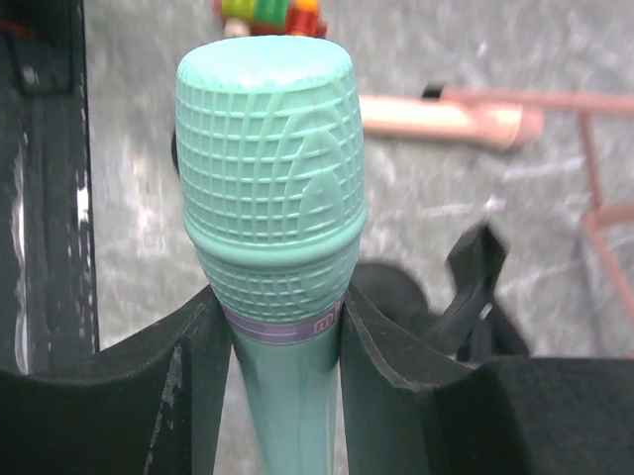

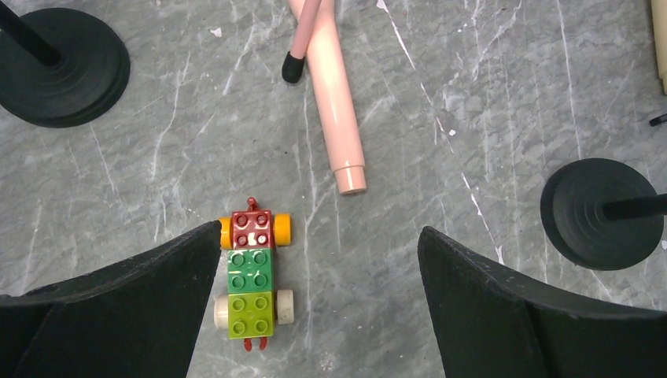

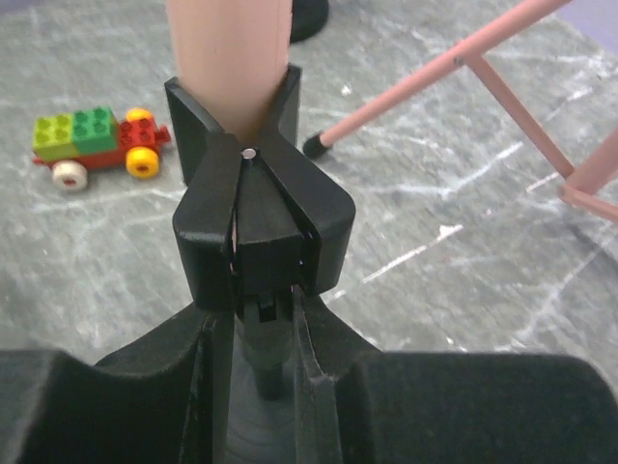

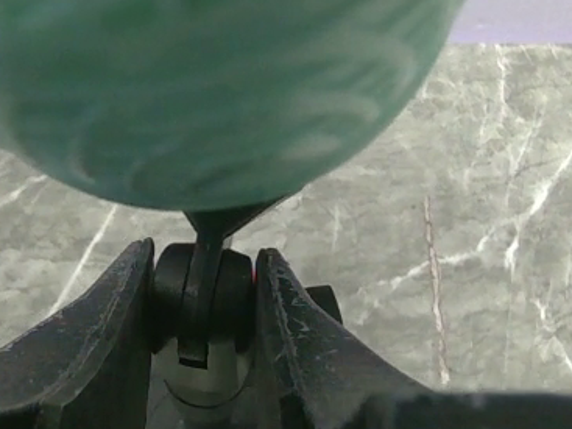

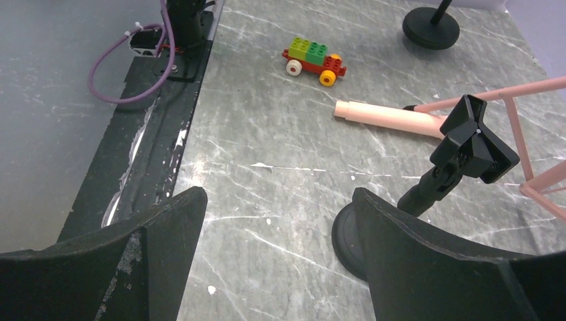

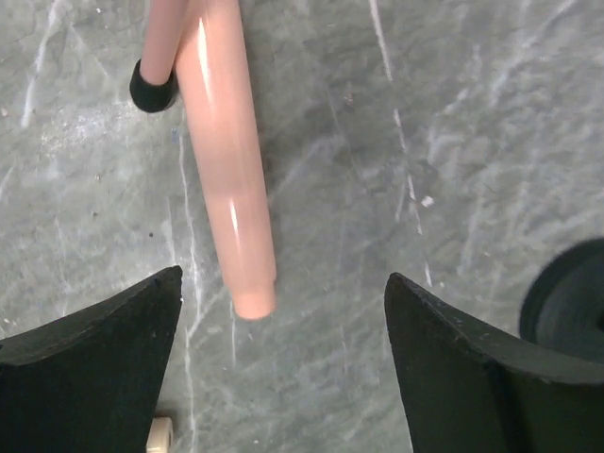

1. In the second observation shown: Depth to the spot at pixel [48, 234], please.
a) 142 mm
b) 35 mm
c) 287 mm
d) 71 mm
c
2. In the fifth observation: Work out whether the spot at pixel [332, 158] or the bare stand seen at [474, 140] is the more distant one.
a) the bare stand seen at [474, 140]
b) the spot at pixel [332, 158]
b
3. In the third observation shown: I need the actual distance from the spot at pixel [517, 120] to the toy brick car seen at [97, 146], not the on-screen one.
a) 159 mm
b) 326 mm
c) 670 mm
b
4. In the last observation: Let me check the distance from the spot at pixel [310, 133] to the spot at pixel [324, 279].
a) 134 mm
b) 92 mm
b
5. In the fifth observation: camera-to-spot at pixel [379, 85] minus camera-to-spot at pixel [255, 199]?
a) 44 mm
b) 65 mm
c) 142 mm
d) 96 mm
c
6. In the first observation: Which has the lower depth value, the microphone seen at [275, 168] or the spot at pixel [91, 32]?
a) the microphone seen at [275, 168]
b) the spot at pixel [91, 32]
a
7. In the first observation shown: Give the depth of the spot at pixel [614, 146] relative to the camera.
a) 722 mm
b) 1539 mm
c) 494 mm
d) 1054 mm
c
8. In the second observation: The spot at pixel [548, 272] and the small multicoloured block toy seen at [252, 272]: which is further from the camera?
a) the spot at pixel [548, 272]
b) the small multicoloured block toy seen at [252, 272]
a
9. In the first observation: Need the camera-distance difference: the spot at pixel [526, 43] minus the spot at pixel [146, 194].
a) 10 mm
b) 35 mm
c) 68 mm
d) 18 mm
c
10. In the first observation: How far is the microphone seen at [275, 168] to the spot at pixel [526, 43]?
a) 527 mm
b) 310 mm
a
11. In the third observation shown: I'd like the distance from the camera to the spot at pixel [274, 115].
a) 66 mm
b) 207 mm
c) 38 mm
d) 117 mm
d
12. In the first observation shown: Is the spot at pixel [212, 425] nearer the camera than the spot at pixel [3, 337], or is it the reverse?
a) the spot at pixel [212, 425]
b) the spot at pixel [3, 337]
a
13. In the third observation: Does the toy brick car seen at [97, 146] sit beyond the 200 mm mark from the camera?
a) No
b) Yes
b
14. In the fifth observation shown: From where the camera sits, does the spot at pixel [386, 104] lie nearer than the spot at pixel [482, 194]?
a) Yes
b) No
b
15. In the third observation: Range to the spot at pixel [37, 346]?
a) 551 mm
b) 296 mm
b
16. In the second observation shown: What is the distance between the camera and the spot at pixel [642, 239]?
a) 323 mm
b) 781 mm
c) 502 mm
a
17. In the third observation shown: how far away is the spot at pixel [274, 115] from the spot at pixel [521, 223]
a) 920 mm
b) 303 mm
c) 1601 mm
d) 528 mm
b
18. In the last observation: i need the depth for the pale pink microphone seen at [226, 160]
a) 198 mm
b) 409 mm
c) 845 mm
a
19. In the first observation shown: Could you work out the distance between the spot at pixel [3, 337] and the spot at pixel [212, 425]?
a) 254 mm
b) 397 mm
b
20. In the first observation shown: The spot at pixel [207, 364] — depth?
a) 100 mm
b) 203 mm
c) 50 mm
a
